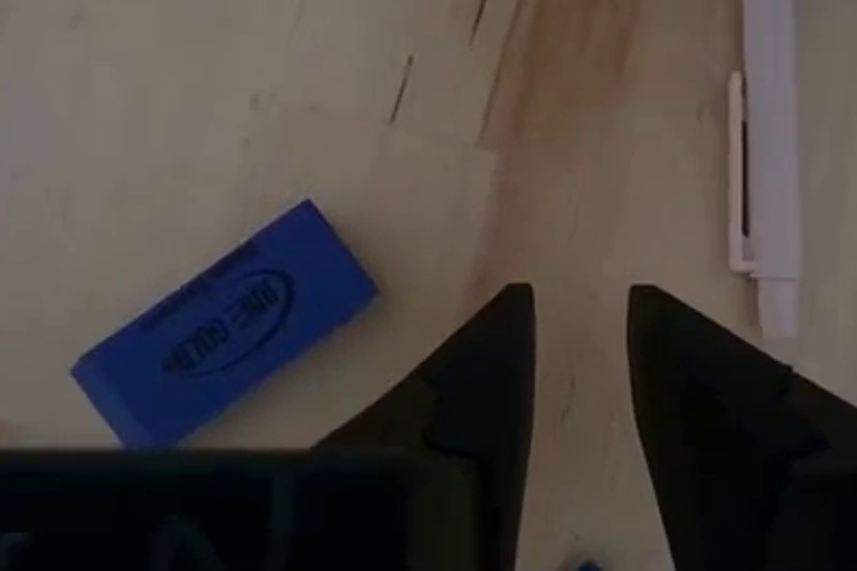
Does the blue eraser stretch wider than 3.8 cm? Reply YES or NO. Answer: NO
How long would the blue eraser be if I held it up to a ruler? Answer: 4.9 cm
